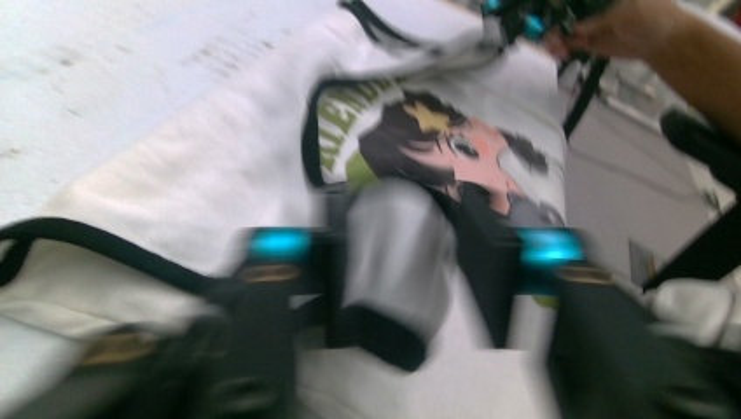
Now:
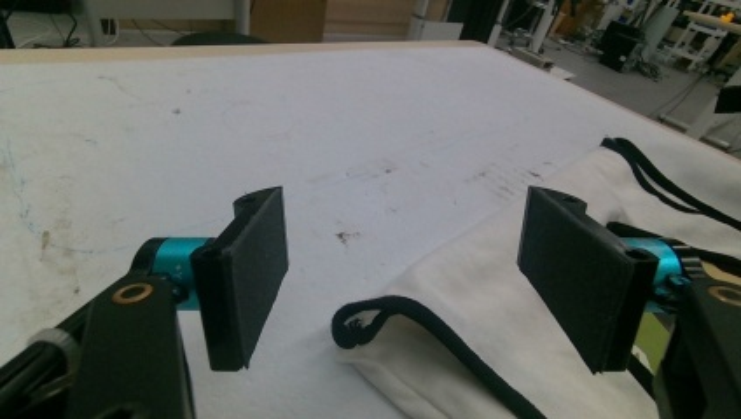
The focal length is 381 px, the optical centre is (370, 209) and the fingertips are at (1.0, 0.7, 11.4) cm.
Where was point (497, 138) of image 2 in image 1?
[228, 7]
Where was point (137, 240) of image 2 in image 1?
out of view
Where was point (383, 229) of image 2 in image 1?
[56, 139]
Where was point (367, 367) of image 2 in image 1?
[18, 309]
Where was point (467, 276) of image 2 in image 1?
[155, 174]
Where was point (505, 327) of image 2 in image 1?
[207, 214]
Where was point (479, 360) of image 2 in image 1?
[160, 259]
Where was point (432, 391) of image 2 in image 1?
[108, 307]
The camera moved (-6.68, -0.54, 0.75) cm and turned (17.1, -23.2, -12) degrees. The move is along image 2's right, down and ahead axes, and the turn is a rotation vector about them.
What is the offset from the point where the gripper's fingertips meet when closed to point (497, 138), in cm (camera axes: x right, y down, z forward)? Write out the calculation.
In image 1: (228, 7)
Lens distortion: small
Corrected for the turn = (228, 7) rotated by (-17.1, 23.2, 12) degrees = (421, 136)
Parallax in x = 421 − 497 = -76 px
Pixels from centre = 421 − 370 = 51 px
Depth = (focal length × move right − pixels from centre × move ahead) / parallax = (381 × (-6.68) − 51 × 0.75) / (-76) = (-2545.08 − 38.25) / (-76) = -2583.33 / (-76) = 34.0 cm
Right of the camera = (x − centre x) × depth / focal length = (497 − 370) × 34.0 / 381 = 11.3 cm
Down from the camera = (y − centre y) × depth / focal length = (138 − 209) × 34.0 / 381 = -6.3 cm
From the fingertips = (right, down, depth) − fingertips = (11.3, -6.3, 34.0) − (1.0, 0.7, 11.4) = (10.3, -7.0, 22.6) cm
Would the fingertips close on that exact spot? no
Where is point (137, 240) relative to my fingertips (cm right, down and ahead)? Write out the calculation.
In image 1: out of view, so can't triangulate
Estimated depth ≈ 16.8 cm
Right of the camera = (x − centre x) × depth / focal length = (137 − 370) × 16.8 / 381 = -10.3 cm
Down from the camera = (y − centre y) × depth / focal length = (240 − 209) × 16.8 / 381 = 1.4 cm
From the fingertips = (right, down, depth) − fingertips = (-10.3, 1.4, 16.8) − (1.0, 0.7, 11.4) = (-11.3, 0.7, 5.4) cm
Would the fingertips close on that exact spot? no
